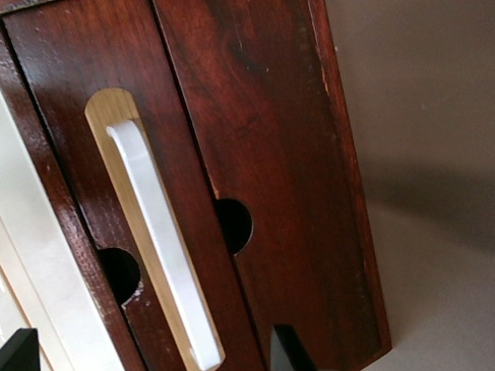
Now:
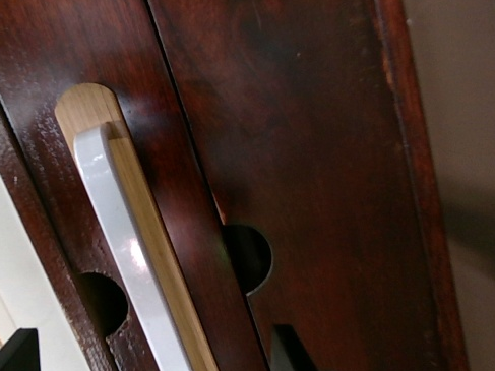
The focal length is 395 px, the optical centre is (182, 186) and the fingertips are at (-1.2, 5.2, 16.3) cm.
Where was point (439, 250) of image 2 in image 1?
[361, 211]
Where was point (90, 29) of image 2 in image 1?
[114, 45]
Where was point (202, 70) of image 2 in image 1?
[201, 79]
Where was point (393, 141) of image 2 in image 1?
[330, 133]
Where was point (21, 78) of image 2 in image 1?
[56, 82]
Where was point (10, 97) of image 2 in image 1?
[45, 98]
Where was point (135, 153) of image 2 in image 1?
[149, 145]
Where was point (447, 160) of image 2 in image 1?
[365, 144]
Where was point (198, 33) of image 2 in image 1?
[198, 50]
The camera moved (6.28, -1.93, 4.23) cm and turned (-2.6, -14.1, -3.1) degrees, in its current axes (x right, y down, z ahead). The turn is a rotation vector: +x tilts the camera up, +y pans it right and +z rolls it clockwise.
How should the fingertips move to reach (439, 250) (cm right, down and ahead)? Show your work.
Match in image 1: (361, 211)
Lens distortion: small
Corrected for the turn = (361, 211) rotated by (2.6, 14.1, 3.1) degrees = (494, 210)
Disparity in x = 494 - 439 = 55 px
Pixels from centre = 494 - 182 = 312 px
Depth = (focal length * move right - pixels from centre * move ahead) / disparity = (395 * 6.28 - 312 * 4.23) / 55 = (2480.6 - 1319.76) / 55 = 1160.84 / 55 = 21.1 cm
Right of the camera: about 13.9 cm
Down from the camera: about 3.4 cm
From the fingertips = (right, down, depth) - fingertips = (13.9, 3.4, 21.1) - (-1.2, 5.2, 16.3) = (15.1, -1.8, 4.8) cm
Would closing now pinch that exact spot? no
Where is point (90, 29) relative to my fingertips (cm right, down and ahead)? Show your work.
Match in image 1: (114, 45)
Lens distortion: small
Corrected for the turn = (114, 45) rotated by (2.6, 14.1, 3.1) degrees = (220, 25)
Disparity in x = 220 - 90 = 130 px
Pixels from centre = 220 - 182 = 38 px
Depth = (focal length * move right - pixels from centre * move ahead) / disparity = (395 * 6.28 - 38 * 4.23) / 130 = (2480.6 - 160.74) / 130 = 2319.86 / 130 = 17.8 cm
Right of the camera = (x - centre x) * depth / focal length = (90 - 182) * 17.8 / 395 = -4.1 cm
Down from the camera = (y - centre y) * depth / focal length = (29 - 186) * 17.8 / 395 = -7.1 cm
From the fingertips = (right, down, depth) - fingertips = (-4.1, -7.1, 17.8) - (-1.2, 5.2, 16.3) = (-2.9, -12.3, 1.5) cm
Would closing now pinch that exact spot? no
